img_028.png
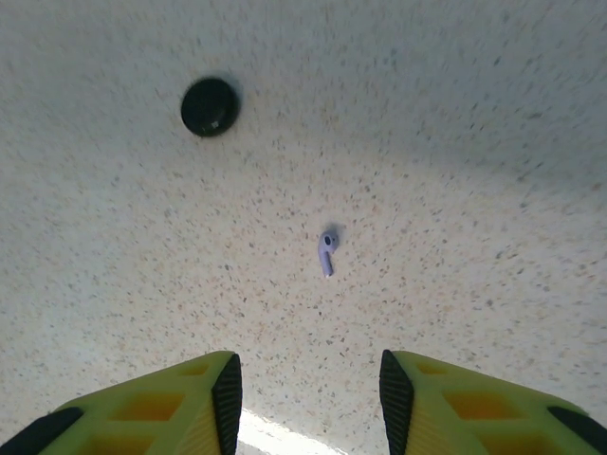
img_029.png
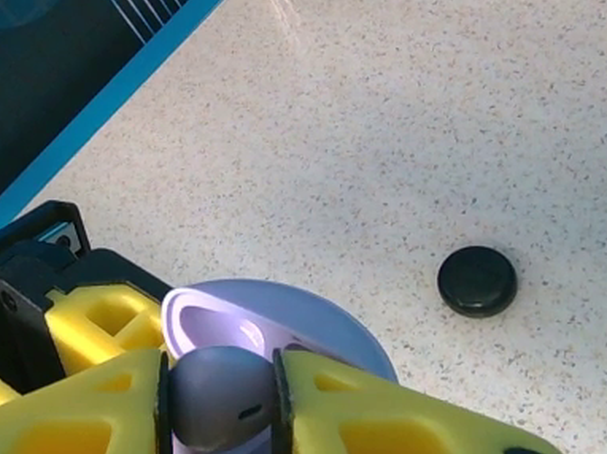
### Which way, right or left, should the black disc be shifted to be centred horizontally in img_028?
Right

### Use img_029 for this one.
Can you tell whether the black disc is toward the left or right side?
Right

